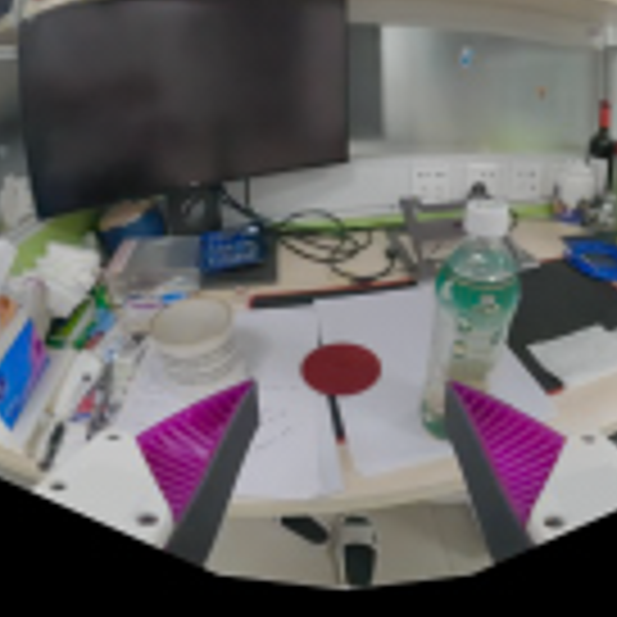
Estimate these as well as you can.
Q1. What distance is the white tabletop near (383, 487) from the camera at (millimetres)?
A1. 313mm

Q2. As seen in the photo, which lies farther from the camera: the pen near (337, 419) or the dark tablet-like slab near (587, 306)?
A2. the dark tablet-like slab

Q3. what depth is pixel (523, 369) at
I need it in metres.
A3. 0.40m

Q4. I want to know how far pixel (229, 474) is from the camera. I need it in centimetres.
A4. 12cm

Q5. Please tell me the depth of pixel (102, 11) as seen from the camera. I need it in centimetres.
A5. 39cm

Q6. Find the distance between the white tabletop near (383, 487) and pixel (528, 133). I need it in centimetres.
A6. 79cm

